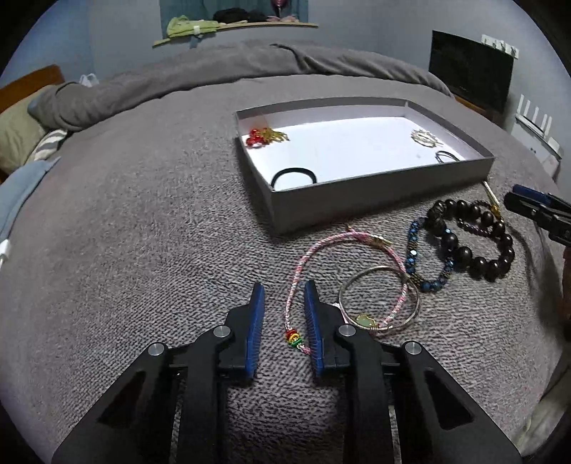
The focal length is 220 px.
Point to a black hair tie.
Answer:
(294, 176)

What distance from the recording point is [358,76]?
0.610 meters

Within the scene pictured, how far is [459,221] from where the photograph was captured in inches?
5.77

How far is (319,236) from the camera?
145mm

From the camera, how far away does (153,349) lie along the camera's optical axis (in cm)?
5.9

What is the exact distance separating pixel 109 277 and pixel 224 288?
0.101 metres

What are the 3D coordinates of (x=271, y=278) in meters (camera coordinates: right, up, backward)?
(-0.008, -0.025, -0.124)

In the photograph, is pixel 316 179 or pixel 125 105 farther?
pixel 125 105

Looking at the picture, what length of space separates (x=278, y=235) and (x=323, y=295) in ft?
0.173

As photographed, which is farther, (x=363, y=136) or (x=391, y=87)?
(x=391, y=87)

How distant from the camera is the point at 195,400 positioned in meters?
0.043

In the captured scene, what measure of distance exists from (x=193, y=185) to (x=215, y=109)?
25.8 cm

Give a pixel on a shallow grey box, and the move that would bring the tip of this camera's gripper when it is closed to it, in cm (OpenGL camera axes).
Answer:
(375,193), offset (6.3, 6.5, -1.4)

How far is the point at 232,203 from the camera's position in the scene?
6.89 inches

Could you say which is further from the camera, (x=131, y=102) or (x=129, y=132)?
(x=131, y=102)

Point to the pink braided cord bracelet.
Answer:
[291, 303]

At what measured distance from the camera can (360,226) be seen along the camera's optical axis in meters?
0.148

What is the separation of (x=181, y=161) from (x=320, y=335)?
0.239 metres

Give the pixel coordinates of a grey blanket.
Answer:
(143,250)

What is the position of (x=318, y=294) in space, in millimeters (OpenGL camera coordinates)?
(18, -32, -116)

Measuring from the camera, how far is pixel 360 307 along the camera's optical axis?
10.8 cm
